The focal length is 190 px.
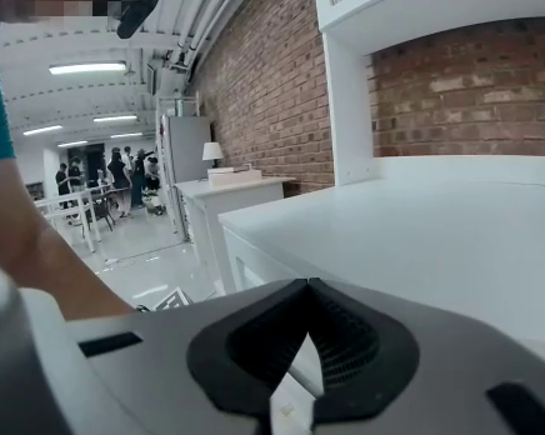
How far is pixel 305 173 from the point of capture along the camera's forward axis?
3.623 feet

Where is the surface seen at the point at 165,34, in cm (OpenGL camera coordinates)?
(-171.9, 254.4, -194.1)

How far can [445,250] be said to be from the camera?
5.26 inches

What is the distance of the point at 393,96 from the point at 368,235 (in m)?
0.69

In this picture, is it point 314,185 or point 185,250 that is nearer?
point 314,185

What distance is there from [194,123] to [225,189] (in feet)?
5.64

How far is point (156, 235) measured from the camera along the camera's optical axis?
2.71 metres

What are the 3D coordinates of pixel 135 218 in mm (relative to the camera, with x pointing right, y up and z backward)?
(-3028, -85, -3940)

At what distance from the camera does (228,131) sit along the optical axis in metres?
1.94

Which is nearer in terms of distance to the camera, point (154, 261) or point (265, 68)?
point (265, 68)

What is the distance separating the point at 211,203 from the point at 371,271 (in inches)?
34.43

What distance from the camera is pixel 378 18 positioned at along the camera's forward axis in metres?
0.31

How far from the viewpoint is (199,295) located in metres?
1.35

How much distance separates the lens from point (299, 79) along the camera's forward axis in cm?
93.5

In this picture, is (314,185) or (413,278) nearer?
(413,278)

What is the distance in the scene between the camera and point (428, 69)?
406 millimetres

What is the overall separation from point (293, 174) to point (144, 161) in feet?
17.83

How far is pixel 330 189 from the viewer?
525 millimetres

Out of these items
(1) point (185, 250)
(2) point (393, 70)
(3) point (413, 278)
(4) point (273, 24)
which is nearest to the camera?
(3) point (413, 278)

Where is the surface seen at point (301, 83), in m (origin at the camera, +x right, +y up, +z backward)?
(0.145, 0.773, -0.929)

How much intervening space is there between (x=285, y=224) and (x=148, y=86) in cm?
463.3

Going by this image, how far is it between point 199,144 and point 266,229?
2322mm

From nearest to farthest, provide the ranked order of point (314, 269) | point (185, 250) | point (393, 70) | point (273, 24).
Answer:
1. point (314, 269)
2. point (393, 70)
3. point (273, 24)
4. point (185, 250)
